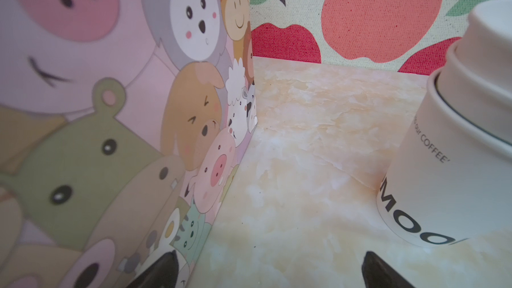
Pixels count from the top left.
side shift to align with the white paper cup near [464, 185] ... right by 10.1 cm
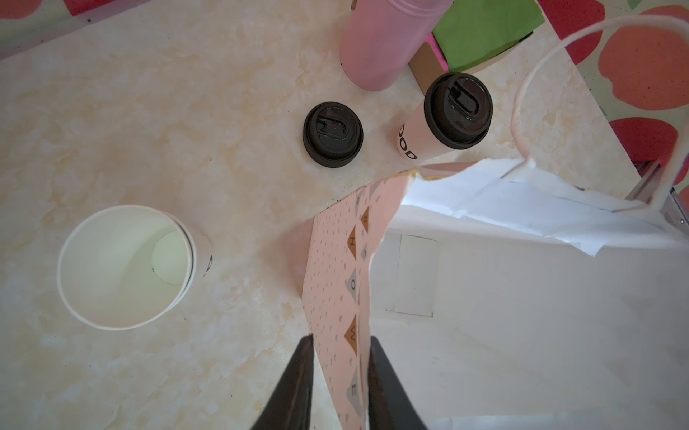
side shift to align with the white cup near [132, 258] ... left by 21.2 cm
